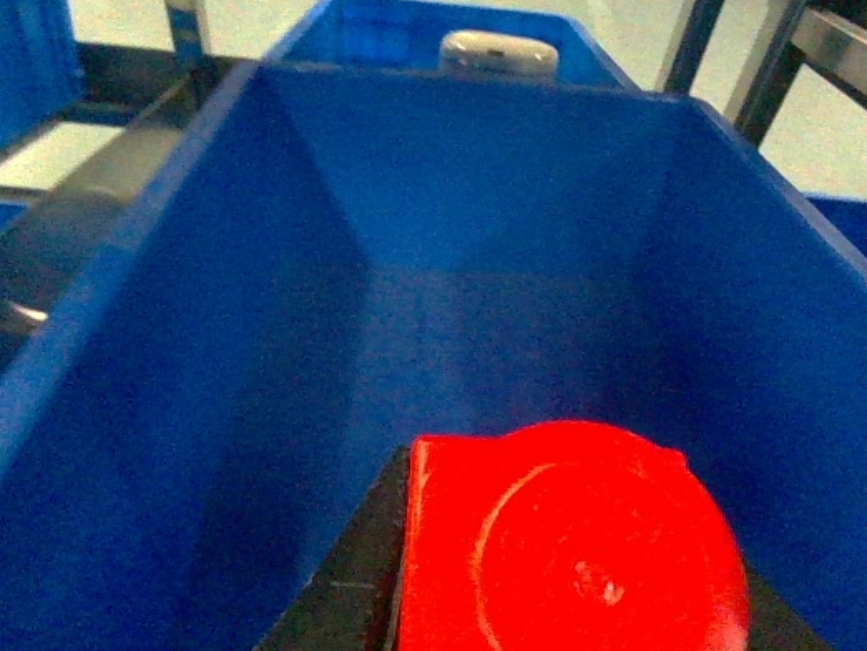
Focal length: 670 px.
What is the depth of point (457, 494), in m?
0.07
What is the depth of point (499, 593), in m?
0.06
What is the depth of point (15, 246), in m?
0.51
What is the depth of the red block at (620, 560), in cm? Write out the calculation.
Physical size ≈ 3.4 cm
Endpoints: (404, 560), (741, 560)
Size in pixels = 741 - 404 = 337 px
Depth = focal length * physical size / size in pixels = 670 * 3.4 / 337 = 6.8 cm
